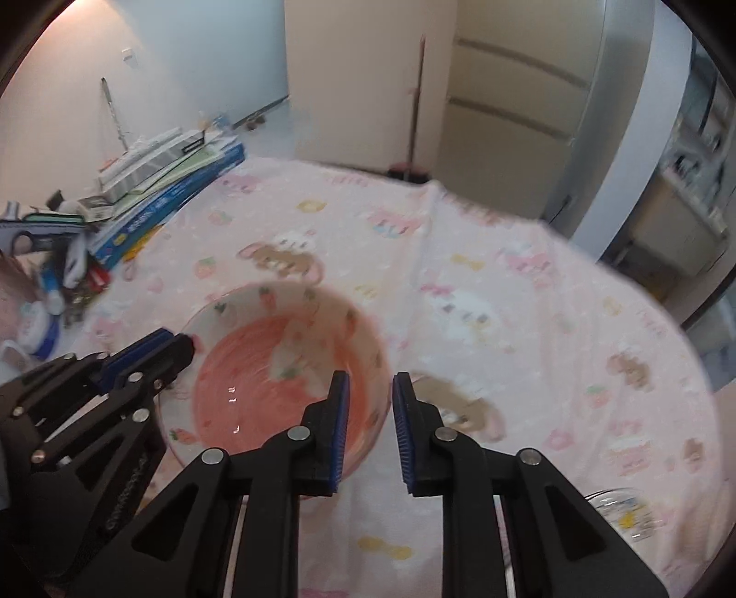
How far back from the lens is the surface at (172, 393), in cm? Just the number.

11.8

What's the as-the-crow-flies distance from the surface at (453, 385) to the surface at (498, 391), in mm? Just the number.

38

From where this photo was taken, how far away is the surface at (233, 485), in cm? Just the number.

6.0

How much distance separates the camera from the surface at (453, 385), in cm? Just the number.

19.8

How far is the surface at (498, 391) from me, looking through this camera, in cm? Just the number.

19.5

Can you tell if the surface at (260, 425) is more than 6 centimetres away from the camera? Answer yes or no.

yes

